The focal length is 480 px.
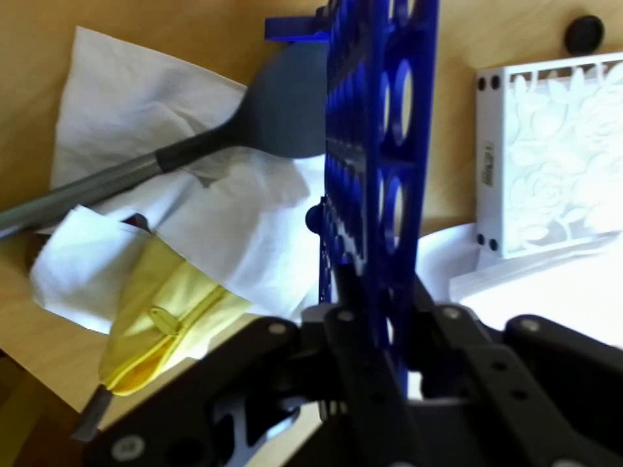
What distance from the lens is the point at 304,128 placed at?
13.95 inches

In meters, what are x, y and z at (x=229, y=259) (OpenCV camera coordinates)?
(-0.060, 0.019, 0.347)

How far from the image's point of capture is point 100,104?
1.143 ft

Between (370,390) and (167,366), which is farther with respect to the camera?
(167,366)

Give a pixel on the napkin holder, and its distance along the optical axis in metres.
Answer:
(559, 156), 0.412 metres

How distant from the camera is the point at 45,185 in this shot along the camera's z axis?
0.363 metres

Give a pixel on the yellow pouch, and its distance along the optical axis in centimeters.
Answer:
(143, 325), 34.1 centimeters

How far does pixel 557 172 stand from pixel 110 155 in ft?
1.202

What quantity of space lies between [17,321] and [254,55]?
0.964 feet

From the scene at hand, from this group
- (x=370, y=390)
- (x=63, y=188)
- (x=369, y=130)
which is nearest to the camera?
(x=370, y=390)

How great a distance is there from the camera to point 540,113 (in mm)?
396

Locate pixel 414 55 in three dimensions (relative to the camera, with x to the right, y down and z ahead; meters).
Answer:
(0.025, -0.043, 0.116)

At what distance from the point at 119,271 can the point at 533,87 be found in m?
0.356

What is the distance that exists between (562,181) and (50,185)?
419 mm

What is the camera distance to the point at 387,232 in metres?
0.132

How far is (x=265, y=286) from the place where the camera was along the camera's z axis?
0.359m

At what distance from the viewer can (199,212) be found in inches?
14.15

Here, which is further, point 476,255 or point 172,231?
point 476,255

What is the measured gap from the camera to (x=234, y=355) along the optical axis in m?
0.107
